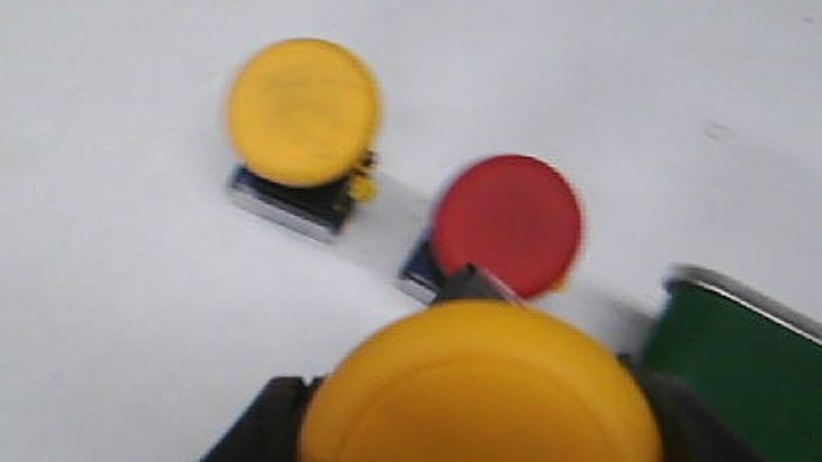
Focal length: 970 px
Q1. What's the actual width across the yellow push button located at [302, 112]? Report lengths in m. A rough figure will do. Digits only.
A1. 0.04

